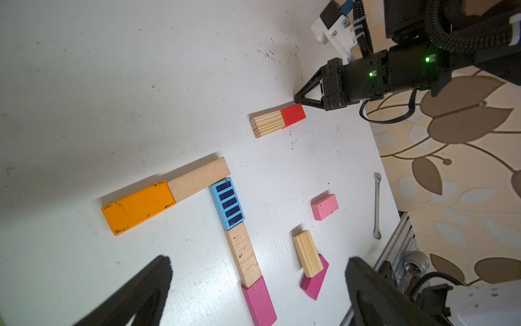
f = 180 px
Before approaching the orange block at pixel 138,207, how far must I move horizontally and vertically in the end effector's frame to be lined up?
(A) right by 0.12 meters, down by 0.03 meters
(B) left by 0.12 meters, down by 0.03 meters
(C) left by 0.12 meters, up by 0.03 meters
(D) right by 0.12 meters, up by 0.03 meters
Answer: B
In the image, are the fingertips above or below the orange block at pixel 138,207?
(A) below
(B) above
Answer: A
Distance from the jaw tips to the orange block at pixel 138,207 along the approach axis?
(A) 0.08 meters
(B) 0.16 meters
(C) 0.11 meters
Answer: A
